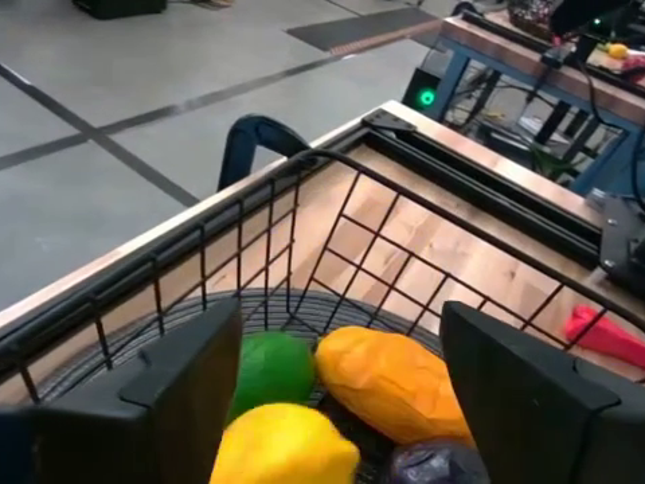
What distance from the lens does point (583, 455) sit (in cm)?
6.2

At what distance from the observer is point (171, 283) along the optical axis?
312mm

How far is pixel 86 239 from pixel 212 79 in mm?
1487

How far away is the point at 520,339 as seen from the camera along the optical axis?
8.4 centimetres

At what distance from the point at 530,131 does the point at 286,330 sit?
252.0cm

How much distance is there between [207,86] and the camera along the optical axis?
2456mm

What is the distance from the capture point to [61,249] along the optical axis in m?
1.339

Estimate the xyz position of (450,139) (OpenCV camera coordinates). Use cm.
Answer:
(18.8, -15.1, 64.4)

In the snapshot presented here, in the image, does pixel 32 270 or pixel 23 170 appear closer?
pixel 32 270

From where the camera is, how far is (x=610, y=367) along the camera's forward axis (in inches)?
14.94

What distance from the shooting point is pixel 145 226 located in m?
1.510

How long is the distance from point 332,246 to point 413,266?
0.257 ft

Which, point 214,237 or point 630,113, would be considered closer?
point 214,237

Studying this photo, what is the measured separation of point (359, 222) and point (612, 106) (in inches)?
46.53

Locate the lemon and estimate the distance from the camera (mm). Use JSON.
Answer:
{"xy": [280, 445], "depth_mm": 187}

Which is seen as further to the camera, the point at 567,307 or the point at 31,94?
the point at 31,94

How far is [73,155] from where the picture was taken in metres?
1.695

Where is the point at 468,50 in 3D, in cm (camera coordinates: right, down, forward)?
(46.5, -61.2, 140.2)
